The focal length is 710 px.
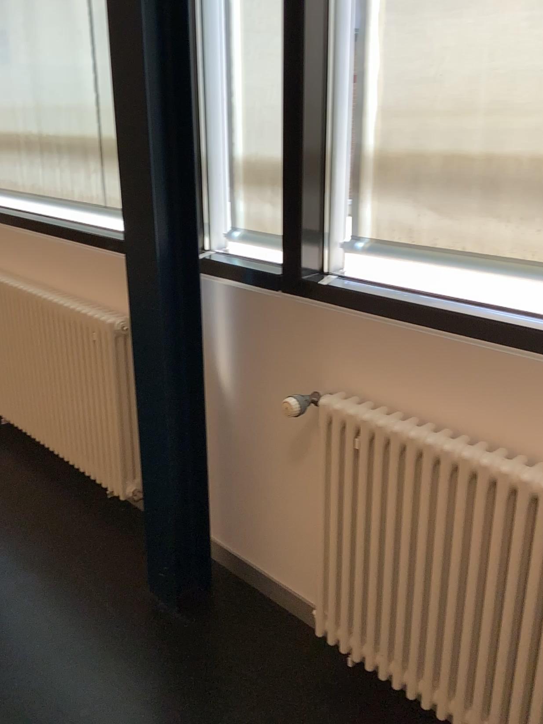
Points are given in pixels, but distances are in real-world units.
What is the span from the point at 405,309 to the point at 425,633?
82cm

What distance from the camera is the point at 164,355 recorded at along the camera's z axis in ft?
7.00

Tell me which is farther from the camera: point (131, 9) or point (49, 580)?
point (49, 580)

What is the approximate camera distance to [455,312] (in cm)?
170

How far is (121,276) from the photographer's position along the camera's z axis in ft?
9.03

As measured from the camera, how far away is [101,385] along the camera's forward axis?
284 cm

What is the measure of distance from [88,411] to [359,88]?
1793 millimetres

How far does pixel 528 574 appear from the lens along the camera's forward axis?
1.54 metres

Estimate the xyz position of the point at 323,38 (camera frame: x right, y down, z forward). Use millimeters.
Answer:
(133, -829, 1795)

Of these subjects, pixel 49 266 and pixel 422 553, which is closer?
pixel 422 553

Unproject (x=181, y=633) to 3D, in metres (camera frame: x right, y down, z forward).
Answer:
(-0.29, 0.86, 2.24)

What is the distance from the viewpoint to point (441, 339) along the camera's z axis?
5.53 feet

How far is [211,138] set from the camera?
6.36 ft

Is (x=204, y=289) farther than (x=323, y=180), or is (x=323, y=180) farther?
(x=204, y=289)

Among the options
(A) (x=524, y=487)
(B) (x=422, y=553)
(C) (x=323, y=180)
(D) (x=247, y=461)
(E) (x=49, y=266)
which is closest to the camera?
(A) (x=524, y=487)

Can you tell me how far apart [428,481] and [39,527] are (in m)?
1.75

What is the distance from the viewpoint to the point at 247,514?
8.15 feet

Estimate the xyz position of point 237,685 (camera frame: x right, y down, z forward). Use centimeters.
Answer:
(-10, 93, 204)

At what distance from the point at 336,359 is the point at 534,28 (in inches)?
36.6

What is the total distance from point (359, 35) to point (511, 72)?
1.32 feet

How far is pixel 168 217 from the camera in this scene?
199 centimetres

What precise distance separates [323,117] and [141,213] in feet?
1.86

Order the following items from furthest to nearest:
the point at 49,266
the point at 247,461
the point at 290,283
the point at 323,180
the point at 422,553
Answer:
the point at 49,266 > the point at 247,461 > the point at 290,283 > the point at 323,180 > the point at 422,553
